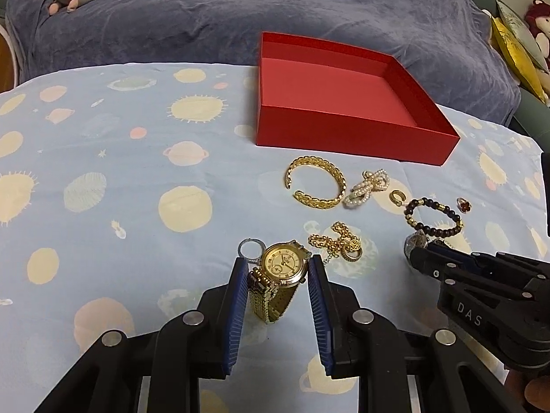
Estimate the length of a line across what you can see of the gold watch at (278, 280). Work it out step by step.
Physical size ≈ 2.0 cm
Edge pixels: (256, 266), (295, 291)
Size in the image = sqrt((295 - 256)^2 + (291 - 266)^2) = 46 px
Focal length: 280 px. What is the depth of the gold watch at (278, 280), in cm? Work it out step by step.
Distance from the camera = focal length * physical size / size in the image = 280 * 2.0 / 46 = 12.2 cm
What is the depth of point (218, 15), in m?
0.690
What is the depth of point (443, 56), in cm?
80.4
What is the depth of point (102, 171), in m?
0.221
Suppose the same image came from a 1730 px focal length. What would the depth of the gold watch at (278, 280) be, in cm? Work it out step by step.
Distance from the camera = focal length * physical size / size in the image = 1730 * 2.0 / 46 = 75.2 cm
